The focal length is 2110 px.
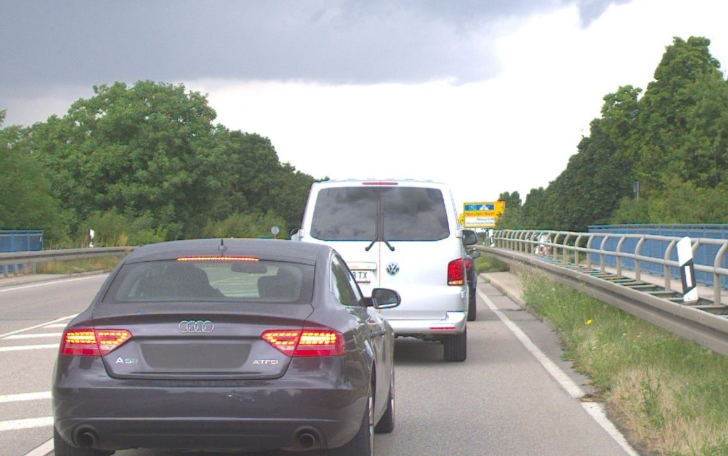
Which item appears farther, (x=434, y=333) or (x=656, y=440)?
(x=434, y=333)

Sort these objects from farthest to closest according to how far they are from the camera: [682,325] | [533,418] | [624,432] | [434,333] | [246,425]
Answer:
[434,333], [682,325], [533,418], [624,432], [246,425]

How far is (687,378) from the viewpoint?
1665cm

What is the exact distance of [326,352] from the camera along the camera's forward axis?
11415 millimetres

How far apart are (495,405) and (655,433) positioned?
112 inches

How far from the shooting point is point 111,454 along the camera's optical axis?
12.1 meters

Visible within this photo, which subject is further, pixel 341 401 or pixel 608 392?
pixel 608 392

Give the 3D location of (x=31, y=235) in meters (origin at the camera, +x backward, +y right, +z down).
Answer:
(-60.47, -9.48, 0.22)

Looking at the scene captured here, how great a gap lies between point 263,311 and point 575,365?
10726mm

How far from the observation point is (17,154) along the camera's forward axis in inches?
2506

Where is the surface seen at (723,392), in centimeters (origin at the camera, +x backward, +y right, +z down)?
(-1482, 254, 115)

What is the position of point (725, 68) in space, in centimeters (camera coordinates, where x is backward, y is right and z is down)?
(-6984, 1201, -527)

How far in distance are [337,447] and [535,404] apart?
604 cm

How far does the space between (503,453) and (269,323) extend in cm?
297

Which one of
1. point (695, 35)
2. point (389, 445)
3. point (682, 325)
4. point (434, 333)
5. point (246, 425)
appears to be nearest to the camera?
point (246, 425)

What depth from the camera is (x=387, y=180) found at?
871 inches

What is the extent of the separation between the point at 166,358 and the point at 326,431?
0.94 m

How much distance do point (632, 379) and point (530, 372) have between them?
2.80 meters

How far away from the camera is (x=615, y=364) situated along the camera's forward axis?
1873 centimetres

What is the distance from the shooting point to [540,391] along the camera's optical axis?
1872 cm

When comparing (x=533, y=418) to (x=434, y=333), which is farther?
(x=434, y=333)

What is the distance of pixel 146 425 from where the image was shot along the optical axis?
37.1 feet

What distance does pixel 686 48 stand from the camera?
70519mm
